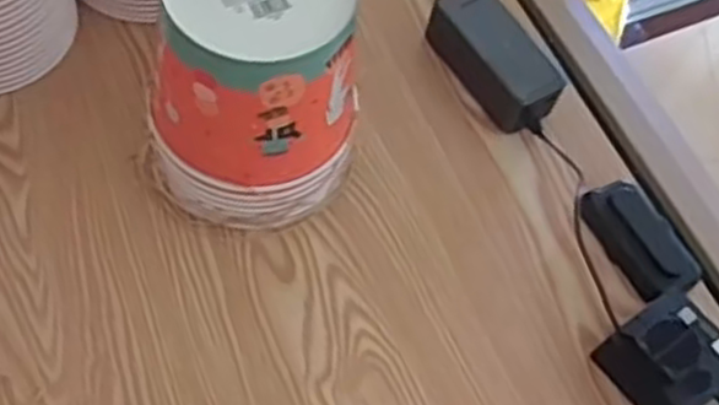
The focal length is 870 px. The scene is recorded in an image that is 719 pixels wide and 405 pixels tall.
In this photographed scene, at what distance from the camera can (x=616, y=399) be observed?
675 millimetres

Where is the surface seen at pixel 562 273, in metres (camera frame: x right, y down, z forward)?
(0.161, 0.057, 0.717)

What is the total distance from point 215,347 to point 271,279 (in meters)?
0.072

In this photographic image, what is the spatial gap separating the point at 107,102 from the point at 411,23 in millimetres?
289

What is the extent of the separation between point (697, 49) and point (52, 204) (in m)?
1.724

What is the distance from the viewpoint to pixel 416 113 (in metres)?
0.778

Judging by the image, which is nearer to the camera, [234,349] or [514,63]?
[234,349]

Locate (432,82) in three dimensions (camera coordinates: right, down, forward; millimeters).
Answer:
(64, -107, 798)

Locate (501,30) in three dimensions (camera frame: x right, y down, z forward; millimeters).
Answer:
(121, -148, 775)

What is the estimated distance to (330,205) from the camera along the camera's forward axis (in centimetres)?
72.2

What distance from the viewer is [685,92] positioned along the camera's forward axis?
2.052 metres

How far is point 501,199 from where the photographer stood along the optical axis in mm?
748

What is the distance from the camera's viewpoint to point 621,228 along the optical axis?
0.725 m

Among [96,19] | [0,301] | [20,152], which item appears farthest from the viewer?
[96,19]

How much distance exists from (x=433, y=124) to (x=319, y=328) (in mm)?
218

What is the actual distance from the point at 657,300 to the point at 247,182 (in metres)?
0.323

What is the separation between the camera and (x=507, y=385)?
66.8 centimetres

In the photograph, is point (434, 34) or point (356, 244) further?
point (434, 34)

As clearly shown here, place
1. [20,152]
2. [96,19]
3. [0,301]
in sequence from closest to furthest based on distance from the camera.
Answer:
[0,301]
[20,152]
[96,19]

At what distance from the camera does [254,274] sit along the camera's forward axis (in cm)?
68.3

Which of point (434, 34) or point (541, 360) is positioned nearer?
point (541, 360)

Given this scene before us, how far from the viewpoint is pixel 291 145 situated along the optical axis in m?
0.625

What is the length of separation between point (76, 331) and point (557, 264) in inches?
15.08
